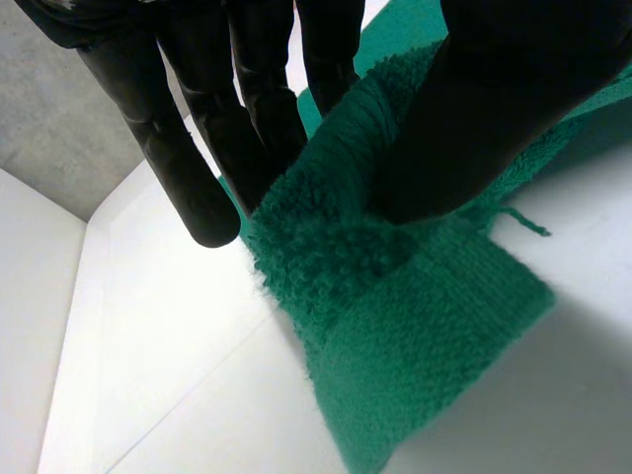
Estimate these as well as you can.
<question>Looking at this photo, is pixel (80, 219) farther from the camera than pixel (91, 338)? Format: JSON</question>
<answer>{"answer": true}</answer>
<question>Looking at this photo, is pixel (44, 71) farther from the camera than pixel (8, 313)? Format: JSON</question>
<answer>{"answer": true}</answer>
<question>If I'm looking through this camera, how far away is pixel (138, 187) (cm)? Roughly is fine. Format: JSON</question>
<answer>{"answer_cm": 59}</answer>
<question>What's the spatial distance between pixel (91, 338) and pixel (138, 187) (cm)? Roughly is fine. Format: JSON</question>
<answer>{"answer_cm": 27}</answer>
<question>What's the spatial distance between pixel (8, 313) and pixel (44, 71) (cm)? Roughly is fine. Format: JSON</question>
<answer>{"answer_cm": 36}</answer>
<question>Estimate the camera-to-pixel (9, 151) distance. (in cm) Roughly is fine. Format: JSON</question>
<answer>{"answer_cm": 58}</answer>
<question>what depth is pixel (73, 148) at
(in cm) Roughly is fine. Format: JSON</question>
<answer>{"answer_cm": 61}</answer>
